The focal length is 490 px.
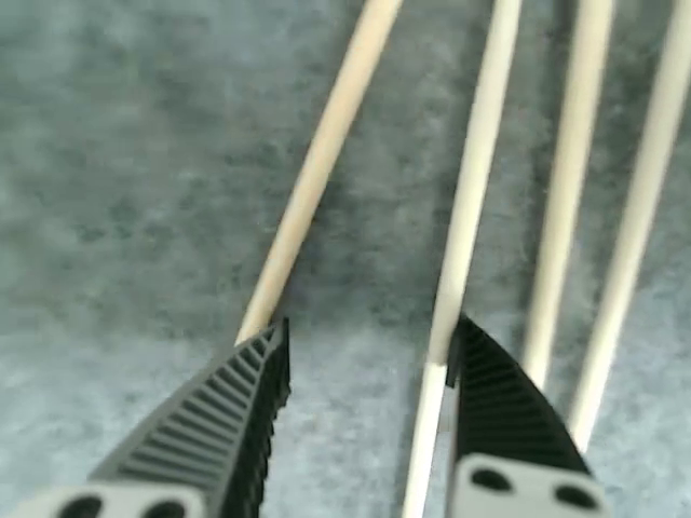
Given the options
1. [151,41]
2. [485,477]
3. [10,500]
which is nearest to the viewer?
[485,477]

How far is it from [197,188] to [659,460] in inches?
6.75

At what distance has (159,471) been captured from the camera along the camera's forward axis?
80mm

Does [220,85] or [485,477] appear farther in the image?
[220,85]

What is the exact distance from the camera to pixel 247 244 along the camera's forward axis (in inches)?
5.62

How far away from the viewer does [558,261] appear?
14.0 centimetres

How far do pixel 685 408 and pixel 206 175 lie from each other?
0.164 metres

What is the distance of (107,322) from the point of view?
15.4 cm

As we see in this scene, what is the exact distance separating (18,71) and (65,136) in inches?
0.74

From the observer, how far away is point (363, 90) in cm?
12.5

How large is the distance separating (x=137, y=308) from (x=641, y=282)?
15.1cm

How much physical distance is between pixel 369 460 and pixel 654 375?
9.5cm

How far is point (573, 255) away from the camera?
144mm

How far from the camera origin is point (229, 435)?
89 mm

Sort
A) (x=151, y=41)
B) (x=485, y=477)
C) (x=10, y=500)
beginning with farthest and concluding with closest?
(x=10, y=500)
(x=151, y=41)
(x=485, y=477)

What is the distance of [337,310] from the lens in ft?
0.491

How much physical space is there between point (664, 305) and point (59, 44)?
18.3 centimetres

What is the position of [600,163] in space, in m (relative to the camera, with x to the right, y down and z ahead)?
(0.072, -0.028, 0.136)

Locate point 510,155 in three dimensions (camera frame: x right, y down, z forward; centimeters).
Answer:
(4.6, -3.0, 13.5)

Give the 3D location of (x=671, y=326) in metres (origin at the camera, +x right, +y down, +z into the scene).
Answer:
(0.098, 0.018, 0.146)

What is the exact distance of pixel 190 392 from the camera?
0.329 ft

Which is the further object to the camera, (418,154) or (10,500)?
(10,500)
